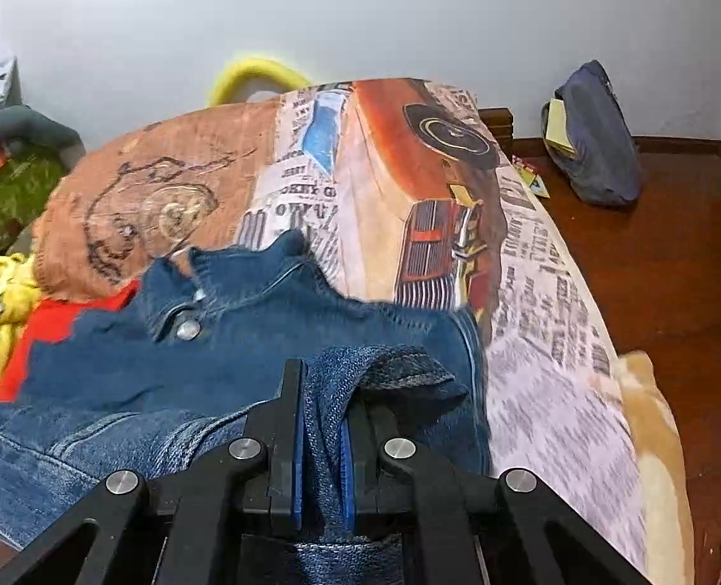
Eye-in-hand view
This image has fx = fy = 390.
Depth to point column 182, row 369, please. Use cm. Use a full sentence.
In camera coordinates, point column 182, row 369 has a depth of 28.6 cm.
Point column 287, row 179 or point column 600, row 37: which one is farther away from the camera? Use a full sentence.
Comparing how far point column 287, row 179 and point column 600, row 37 are from the camera, the farther is point column 600, row 37.
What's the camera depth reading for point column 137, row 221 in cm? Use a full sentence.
Point column 137, row 221 appears at a camera distance of 50.0 cm.
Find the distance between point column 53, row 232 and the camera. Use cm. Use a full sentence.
Along the camera's viewing axis, point column 53, row 232 is 46.8 cm out.
